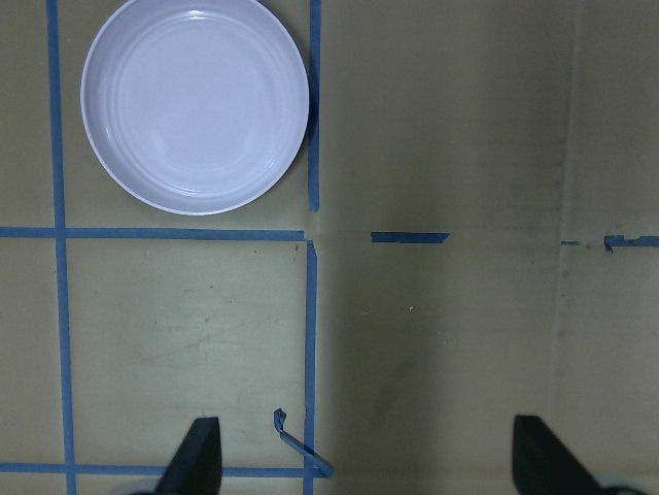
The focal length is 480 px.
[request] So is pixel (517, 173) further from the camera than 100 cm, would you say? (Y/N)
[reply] N
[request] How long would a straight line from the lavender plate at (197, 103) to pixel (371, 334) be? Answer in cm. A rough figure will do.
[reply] 27
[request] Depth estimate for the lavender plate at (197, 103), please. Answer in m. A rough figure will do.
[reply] 0.44
